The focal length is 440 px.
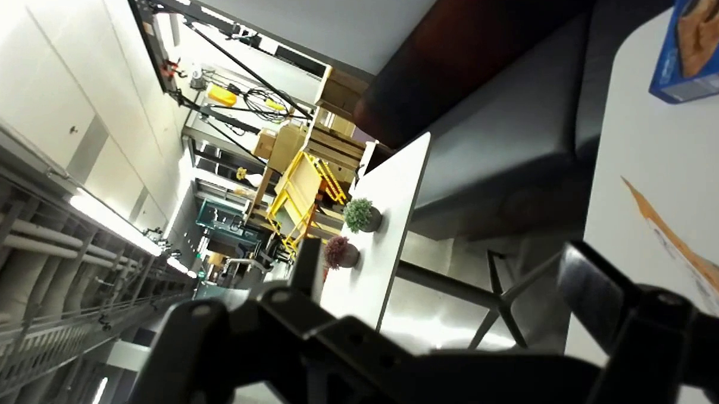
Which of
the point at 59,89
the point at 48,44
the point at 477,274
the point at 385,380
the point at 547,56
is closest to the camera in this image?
the point at 385,380

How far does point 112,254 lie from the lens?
665.8 centimetres

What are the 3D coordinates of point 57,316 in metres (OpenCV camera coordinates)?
(-3.663, 1.389, 5.260)

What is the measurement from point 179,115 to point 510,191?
6020 millimetres

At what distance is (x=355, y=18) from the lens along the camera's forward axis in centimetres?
188.5

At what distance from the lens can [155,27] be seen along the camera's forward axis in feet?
12.27

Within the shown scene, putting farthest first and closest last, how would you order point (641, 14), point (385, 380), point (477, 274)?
point (477, 274) > point (641, 14) > point (385, 380)

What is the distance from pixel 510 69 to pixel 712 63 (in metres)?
1.16

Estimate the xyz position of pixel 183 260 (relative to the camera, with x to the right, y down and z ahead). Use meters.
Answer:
(-2.972, 0.985, 7.326)

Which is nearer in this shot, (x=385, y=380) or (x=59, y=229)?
(x=385, y=380)

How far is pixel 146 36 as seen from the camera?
3854 mm

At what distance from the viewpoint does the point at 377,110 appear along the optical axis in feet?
7.32

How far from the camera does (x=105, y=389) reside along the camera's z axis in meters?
7.11

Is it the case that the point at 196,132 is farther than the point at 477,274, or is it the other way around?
the point at 196,132

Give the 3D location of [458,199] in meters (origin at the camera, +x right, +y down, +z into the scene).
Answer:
(0.382, -0.009, 1.687)

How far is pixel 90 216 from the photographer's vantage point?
182.49 inches

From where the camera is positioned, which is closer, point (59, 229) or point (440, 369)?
point (440, 369)

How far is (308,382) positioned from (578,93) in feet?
4.25

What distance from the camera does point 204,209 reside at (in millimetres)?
6992

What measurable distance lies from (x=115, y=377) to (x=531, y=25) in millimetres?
8297

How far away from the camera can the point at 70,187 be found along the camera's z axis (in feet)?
12.93

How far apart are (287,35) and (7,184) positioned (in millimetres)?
3273

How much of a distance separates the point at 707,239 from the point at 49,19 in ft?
11.68
